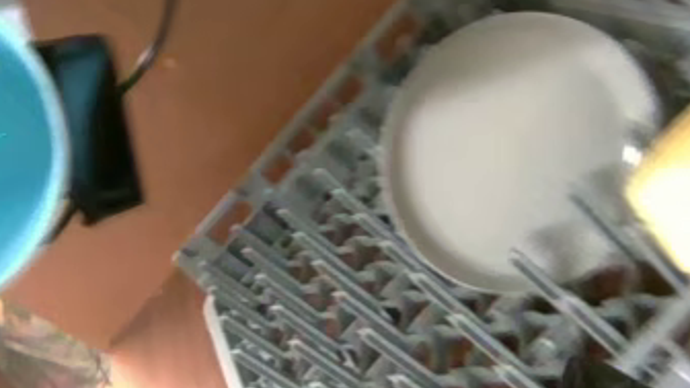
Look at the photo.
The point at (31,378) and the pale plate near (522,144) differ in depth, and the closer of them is the pale plate near (522,144).
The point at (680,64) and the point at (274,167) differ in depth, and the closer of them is the point at (680,64).
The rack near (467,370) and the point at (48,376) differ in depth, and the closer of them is the rack near (467,370).
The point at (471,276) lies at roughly 471mm from the camera.
